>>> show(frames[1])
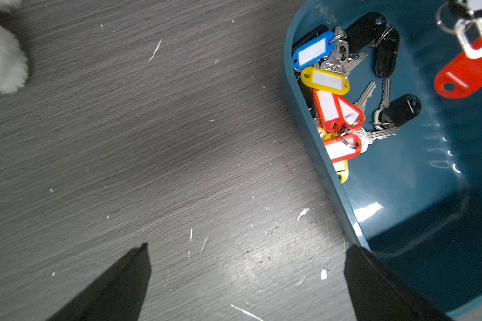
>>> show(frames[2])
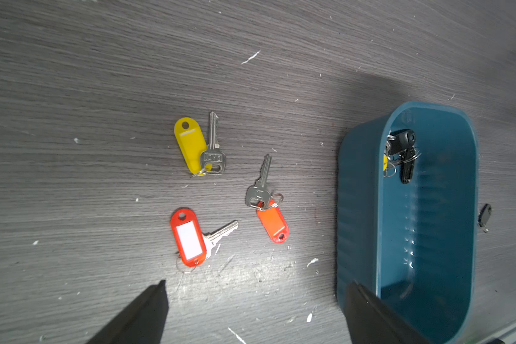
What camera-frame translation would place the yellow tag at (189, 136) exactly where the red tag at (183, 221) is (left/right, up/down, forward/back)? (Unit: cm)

0.6 centimeters left, 6.9 centimeters down and 0.1 centimeters forward

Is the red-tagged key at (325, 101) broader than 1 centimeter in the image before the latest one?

Yes

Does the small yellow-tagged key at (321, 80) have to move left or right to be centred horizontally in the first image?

Left

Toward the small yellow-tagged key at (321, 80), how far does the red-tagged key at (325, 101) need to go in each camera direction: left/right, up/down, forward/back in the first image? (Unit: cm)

0.6 centimeters left, 1.8 centimeters up and 0.5 centimeters back

